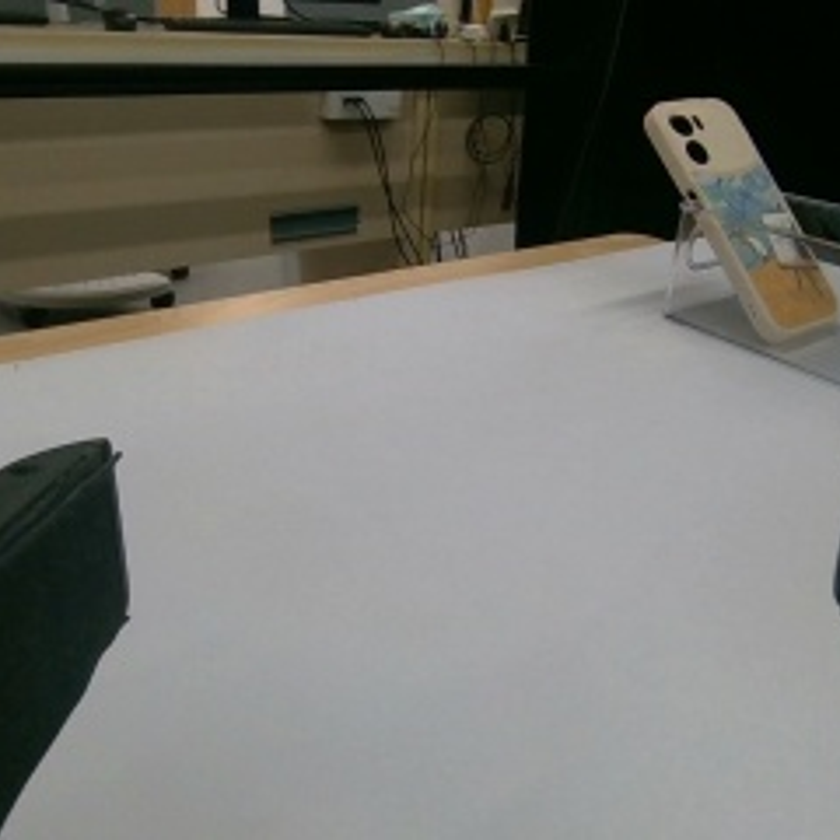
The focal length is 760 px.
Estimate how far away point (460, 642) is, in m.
0.23
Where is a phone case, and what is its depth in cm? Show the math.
Location: (694, 131)
Edges: (680, 103), (808, 332)
Apparent size = sqrt((808 - 680)**2 + (332 - 103)**2) = 262 px
Physical size ~ 16.6 cm
Depth = focal length * physical size / apparent size = 760 * 16.6 / 262 = 48.2 cm
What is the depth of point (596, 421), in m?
0.36
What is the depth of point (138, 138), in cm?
135.9
